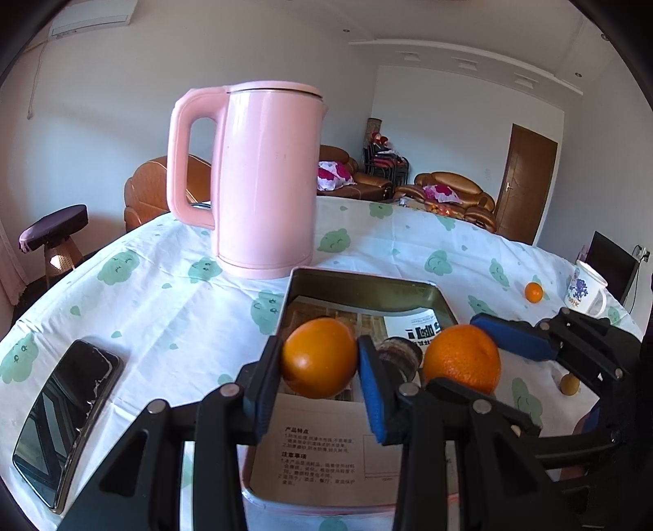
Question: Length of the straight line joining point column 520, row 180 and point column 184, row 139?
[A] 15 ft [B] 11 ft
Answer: A

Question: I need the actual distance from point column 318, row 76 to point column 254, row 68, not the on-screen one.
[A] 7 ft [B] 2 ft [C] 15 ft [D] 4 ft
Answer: D

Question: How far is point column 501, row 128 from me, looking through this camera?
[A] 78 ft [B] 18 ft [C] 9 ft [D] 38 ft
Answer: C

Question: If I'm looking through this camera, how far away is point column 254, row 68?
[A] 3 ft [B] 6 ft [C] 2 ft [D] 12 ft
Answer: B

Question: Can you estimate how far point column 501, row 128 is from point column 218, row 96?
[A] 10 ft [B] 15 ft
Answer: B

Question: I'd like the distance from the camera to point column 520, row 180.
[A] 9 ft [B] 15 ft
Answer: A

